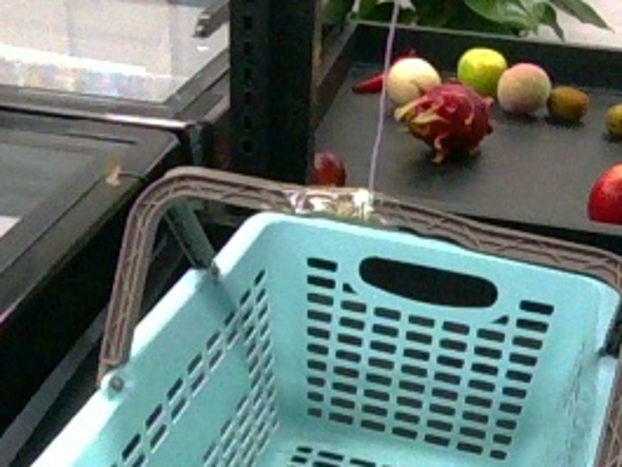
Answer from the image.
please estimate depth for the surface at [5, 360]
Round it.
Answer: 66 centimetres.
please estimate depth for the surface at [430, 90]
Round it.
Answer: 134 centimetres.
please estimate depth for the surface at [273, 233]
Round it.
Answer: 72 centimetres.
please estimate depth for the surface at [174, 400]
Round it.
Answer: 58 centimetres.
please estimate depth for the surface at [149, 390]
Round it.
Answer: 55 centimetres.
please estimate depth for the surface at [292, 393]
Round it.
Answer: 78 centimetres.
